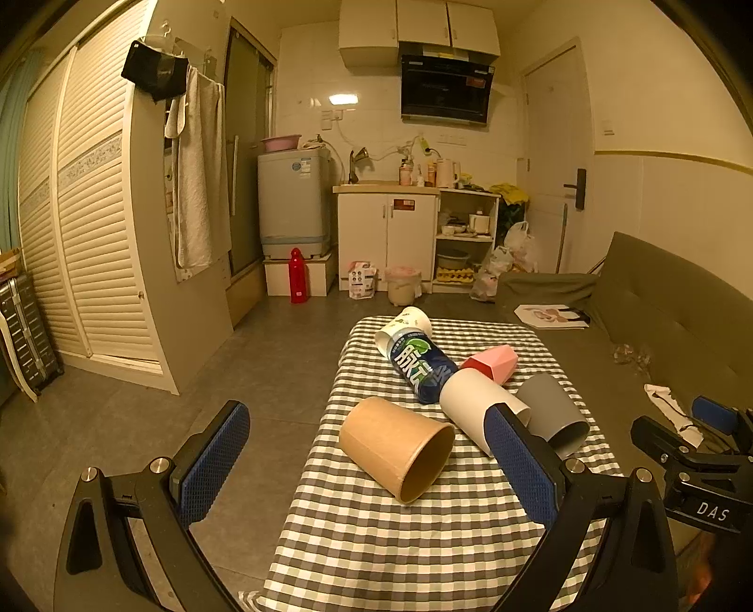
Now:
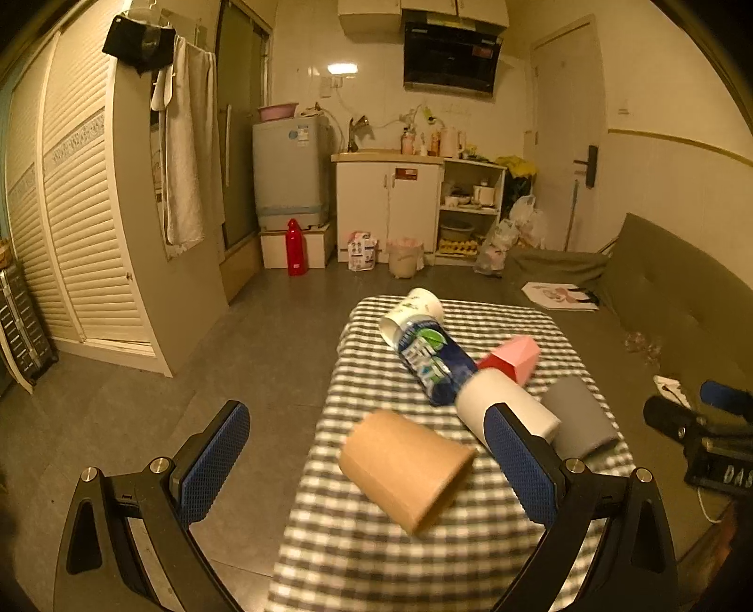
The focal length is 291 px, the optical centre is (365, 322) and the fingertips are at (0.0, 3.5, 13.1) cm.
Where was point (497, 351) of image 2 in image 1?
[476, 355]
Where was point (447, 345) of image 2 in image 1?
[432, 350]
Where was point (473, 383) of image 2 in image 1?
[454, 380]
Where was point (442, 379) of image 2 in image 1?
[427, 378]
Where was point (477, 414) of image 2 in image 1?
[459, 407]
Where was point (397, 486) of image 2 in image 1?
[388, 453]
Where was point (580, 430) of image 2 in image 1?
[549, 416]
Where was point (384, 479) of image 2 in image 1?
[376, 448]
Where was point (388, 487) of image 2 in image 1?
[379, 454]
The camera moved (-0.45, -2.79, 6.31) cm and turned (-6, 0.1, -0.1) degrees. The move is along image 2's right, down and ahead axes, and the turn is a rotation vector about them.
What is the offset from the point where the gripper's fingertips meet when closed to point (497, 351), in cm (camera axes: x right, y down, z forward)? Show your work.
Match in image 1: (476, 355)
Lens distortion: small
Without the rotation = (476, 355) rotated by (6, -0.1, 0.1) degrees = (475, 325)
Disparity in y = 325 - 351 = -26 px
Pixels from centre = 325 - 322 = 3 px
Depth = (focal length * move down - pixels from centre * move ahead) / disparity = (291 * (-2.79) - 3 * 6.31) / (-26) = (-811.89 - 18.93) / (-26) = -830.82 / (-26) = 32.0 cm
Right of the camera ≈ 15.7 cm
Down from the camera ≈ 3.6 cm
From the fingertips = (right, down, depth) - fingertips = (15.7, 3.6, 32.0) - (0.0, 3.5, 13.1) = (15.7, 0.1, 18.9) cm
Between the fingers? no
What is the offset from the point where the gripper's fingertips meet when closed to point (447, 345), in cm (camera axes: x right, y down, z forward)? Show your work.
Match in image 1: (432, 350)
Lens distortion: small
Without the rotation = (432, 350) rotated by (6, -0.1, 0.1) degrees = (431, 320)
Disparity in y = 320 - 345 = -25 px
Pixels from centre = 320 - 322 = -2 px
Depth = (focal length * move down - pixels from centre * move ahead) / disparity = (291 * (-2.79) - (-2) * 6.31) / (-25) = (-811.89 - (-12.62)) / (-25) = -799.27 / (-25) = 32.0 cm
Right of the camera ≈ 9.3 cm
Down from the camera ≈ 2.7 cm
From the fingertips = (right, down, depth) - fingertips = (9.3, 2.7, 32.0) - (0.0, 3.5, 13.1) = (9.3, -0.8, 18.9) cm
Between the fingers? no
